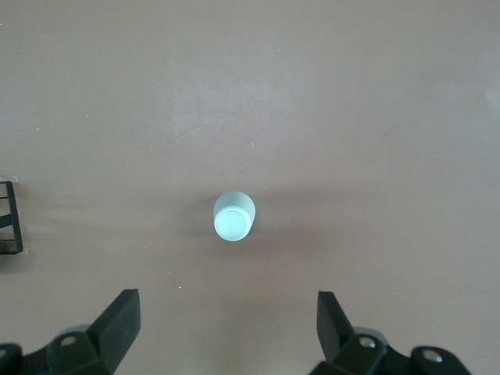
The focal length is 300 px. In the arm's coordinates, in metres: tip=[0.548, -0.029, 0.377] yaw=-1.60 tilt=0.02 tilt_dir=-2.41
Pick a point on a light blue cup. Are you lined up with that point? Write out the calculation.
Light blue cup: at (235, 207)
Spot straight below the gripper: (241, 198)
Offset right in the image: about -0.009 m
Offset up in the image: about -0.006 m
Image right, in the arm's axes = (cos(yaw), sin(yaw)) = (cos(-1.60), sin(-1.60)) = (-0.029, -1.000)
Image up, in the arm's axes = (-sin(yaw), cos(yaw)) = (1.000, -0.029)
Move = offset right * image right + offset up * image up = -0.009 * (-0.029, -1.000) + (-0.006) * (1.000, -0.029) = (-0.006, 0.009) m
New position = tip + move = (0.548, -0.029) + (-0.006, 0.009) = (0.542, -0.020) m
Length of the move = sqrt((-0.006)^2 + 0.009^2) = 0.011 m
Lined up (within 0.02 m)? 0.011 < 0.02, so yes
